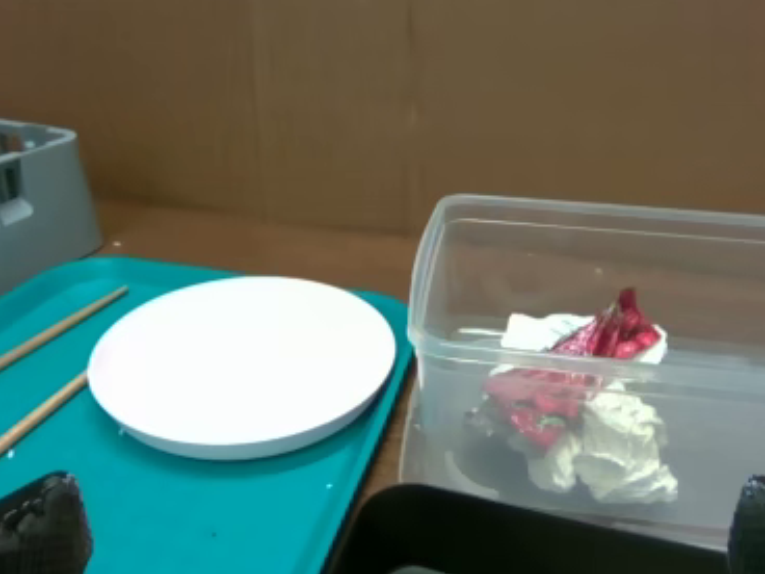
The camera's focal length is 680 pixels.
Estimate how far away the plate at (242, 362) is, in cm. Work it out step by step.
Physical span ≈ 17.8 cm
Edges: (90, 368), (391, 368)
Apparent span = 391 − 90 = 301 px
Depth = focal length × physical span ÷ apparent span = 680 × 17.8 ÷ 301 = 40.2 cm
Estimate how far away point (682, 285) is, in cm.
44.3
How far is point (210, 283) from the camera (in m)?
0.492
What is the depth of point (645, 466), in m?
0.304
